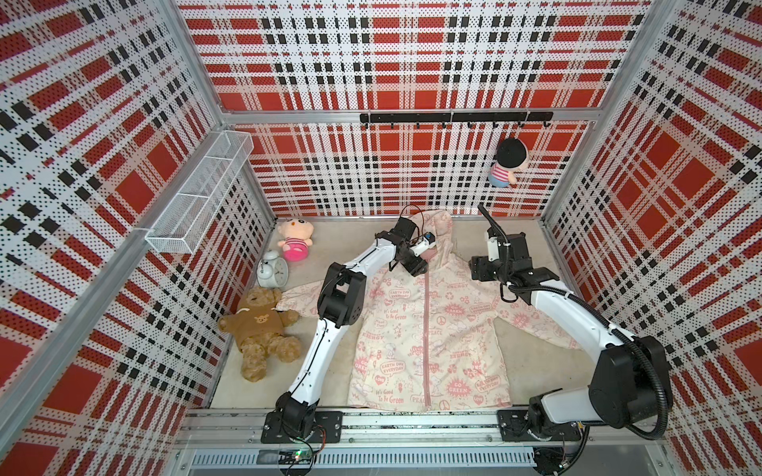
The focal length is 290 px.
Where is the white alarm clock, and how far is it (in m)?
(273, 270), 0.944 m
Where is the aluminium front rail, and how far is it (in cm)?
(373, 440), 74.3 cm
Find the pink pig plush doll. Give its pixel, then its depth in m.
(296, 240), 1.073 m
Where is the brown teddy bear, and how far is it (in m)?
(257, 326), 0.851 m
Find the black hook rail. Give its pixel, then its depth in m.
(547, 117), 0.910 m
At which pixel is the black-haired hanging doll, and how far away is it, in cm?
(512, 154), 94.2 cm
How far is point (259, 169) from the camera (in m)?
1.089
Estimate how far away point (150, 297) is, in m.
0.667
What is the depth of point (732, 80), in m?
0.579
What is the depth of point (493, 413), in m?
0.781
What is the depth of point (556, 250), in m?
1.178
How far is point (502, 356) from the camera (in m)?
0.851
